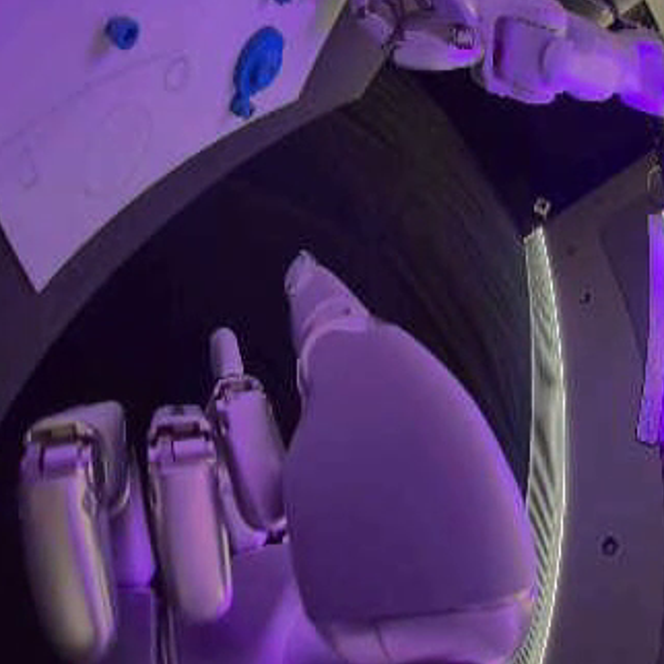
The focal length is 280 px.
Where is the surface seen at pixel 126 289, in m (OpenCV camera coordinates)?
(-0.220, -0.043, 0.248)

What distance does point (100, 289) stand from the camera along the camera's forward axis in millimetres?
226

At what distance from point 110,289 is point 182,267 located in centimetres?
8.9

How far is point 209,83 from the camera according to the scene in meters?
0.194

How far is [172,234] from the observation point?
29.1cm

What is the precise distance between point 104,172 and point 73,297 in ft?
0.364

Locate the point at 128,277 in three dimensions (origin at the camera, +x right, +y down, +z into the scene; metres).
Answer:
(-0.218, -0.054, 0.250)

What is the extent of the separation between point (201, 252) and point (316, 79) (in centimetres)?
29.6

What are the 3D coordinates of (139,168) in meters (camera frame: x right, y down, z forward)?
(-0.157, -0.116, 0.185)

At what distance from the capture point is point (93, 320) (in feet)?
0.719

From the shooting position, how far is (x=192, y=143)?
235 mm

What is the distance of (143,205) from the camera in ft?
0.748

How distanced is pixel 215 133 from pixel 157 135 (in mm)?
89

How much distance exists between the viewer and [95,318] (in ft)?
0.725

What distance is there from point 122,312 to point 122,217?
83 mm

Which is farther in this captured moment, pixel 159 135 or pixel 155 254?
pixel 155 254

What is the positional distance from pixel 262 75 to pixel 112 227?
18.3 cm

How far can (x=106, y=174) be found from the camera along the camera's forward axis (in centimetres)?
15.2

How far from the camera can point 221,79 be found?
0.670 ft
